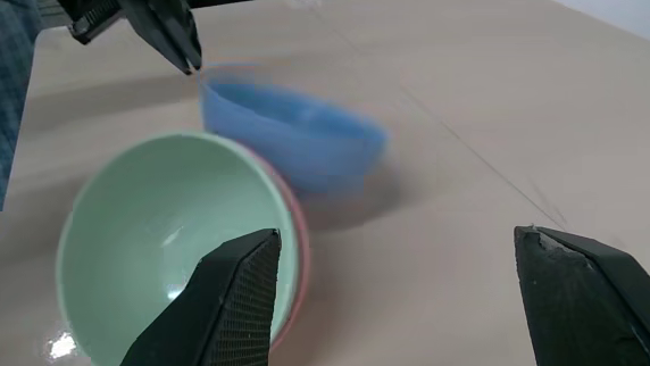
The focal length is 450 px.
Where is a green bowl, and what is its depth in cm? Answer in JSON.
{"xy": [180, 193], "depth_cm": 25.9}
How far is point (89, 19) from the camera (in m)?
0.324
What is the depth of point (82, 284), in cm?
22.5
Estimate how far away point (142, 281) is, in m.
0.249
